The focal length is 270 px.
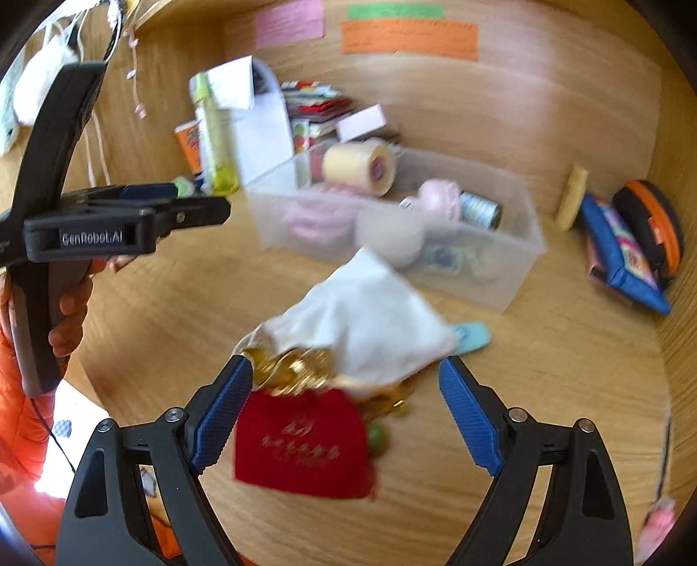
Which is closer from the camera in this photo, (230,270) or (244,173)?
(230,270)

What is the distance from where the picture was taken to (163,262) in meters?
0.282

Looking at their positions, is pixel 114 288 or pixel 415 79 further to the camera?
pixel 415 79

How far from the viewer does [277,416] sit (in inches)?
5.31

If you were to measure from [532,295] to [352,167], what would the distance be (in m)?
0.228

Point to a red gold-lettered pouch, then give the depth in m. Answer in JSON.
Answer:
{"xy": [300, 443], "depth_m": 0.126}

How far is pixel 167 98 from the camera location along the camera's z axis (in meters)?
0.301

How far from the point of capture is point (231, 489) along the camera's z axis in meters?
0.118

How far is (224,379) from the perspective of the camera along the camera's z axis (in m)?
0.086

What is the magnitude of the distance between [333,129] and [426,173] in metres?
0.154

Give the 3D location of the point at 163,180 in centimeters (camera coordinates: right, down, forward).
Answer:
(-32.2, -19.3, 37.0)

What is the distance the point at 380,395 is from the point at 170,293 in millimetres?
233

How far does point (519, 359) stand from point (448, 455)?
0.095m

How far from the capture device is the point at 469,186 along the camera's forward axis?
28.2 centimetres

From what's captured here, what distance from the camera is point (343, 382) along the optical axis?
0.468 feet

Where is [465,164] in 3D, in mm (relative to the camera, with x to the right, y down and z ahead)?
(140, -146, 267)

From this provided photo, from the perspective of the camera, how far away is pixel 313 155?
30.2 cm

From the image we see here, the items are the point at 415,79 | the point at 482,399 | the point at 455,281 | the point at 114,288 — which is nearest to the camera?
the point at 482,399
